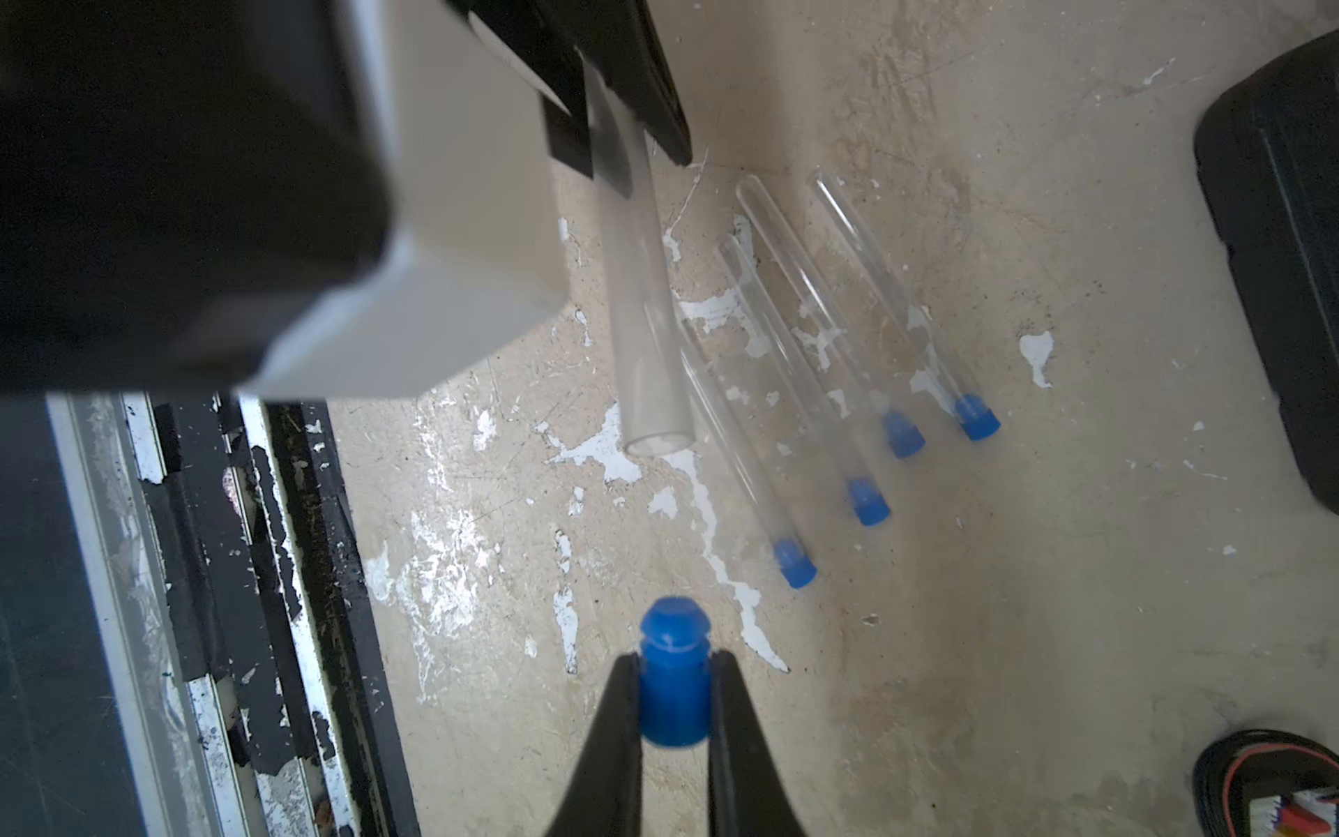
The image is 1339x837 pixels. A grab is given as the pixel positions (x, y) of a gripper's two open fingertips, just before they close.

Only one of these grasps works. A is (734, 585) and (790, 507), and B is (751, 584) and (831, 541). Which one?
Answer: B

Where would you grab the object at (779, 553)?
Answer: [[756, 572], [823, 545]]

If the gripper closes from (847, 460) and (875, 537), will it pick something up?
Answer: Yes

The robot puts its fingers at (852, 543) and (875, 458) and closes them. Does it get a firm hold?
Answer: Yes

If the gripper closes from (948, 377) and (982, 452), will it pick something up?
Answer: Yes

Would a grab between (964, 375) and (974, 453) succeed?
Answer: Yes

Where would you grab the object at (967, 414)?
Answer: [[964, 453], [974, 377]]

